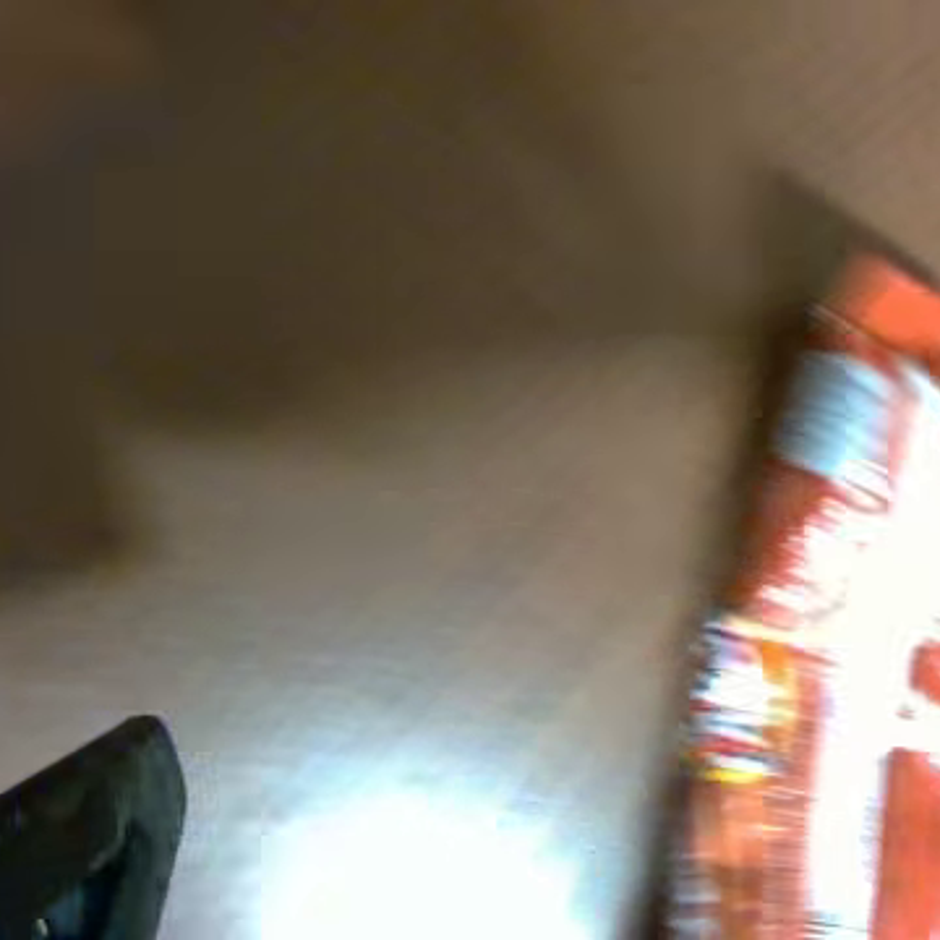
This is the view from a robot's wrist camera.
To be level with the orange-red glossy packet, the gripper must still advance 63 mm.
The side offset from the fingertips to the orange-red glossy packet works out to 52 mm right.
